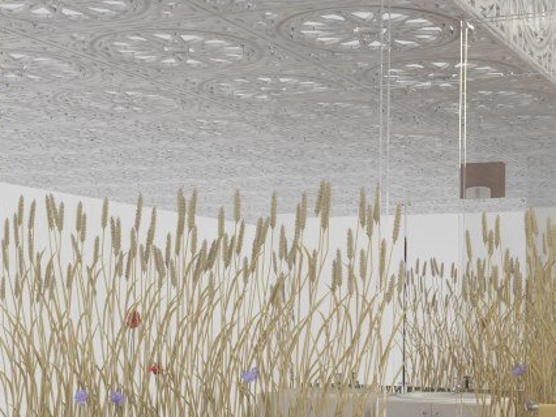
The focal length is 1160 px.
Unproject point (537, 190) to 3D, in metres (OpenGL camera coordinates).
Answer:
(1.16, 0.08, -5.17)

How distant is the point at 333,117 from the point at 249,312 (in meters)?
0.79

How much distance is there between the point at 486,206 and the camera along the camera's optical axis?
5.27m

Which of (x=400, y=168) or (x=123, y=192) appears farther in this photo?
(x=400, y=168)

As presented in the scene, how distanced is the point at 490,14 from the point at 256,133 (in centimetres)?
243

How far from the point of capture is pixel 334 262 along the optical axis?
13.8 ft

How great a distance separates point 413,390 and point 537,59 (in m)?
2.26

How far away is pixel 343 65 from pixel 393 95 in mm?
2647

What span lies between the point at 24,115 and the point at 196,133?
2.75ft

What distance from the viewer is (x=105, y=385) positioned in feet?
15.1

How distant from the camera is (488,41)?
17.5ft

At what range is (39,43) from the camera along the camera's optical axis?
4908 mm

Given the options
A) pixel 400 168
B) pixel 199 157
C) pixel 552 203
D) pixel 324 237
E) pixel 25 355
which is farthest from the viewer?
pixel 400 168

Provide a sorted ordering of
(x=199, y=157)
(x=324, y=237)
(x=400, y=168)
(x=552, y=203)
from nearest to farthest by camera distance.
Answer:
(x=324, y=237), (x=199, y=157), (x=552, y=203), (x=400, y=168)

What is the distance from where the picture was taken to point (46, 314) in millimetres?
4777

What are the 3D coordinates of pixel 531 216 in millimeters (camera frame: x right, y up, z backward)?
(1137, -38, -5173)

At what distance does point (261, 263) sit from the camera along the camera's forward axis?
4350mm

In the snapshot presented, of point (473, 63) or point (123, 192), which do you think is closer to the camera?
point (123, 192)

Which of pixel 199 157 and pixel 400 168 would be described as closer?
pixel 199 157

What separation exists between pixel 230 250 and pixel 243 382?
503mm

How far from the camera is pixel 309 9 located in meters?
4.36

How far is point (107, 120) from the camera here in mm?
4723

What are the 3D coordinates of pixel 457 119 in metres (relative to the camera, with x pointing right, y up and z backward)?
(1.03, 0.51, -6.69)
